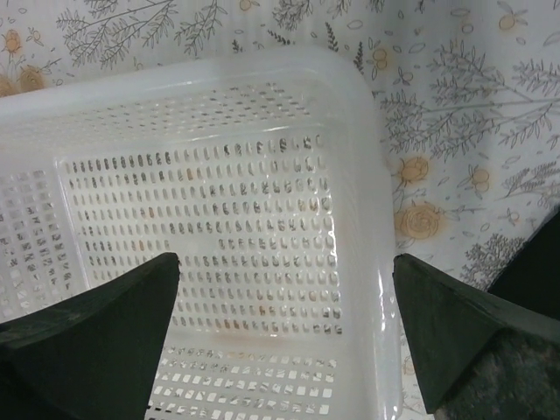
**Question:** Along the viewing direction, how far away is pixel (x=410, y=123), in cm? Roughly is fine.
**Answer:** 26 cm

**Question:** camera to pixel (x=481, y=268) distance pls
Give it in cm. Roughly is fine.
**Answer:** 27 cm

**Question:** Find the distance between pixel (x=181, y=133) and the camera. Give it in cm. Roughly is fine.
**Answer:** 32 cm

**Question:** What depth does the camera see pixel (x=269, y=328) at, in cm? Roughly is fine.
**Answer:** 35 cm

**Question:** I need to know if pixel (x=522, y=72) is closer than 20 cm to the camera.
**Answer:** no

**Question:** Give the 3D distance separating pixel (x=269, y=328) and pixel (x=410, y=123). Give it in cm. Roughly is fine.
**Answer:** 21 cm

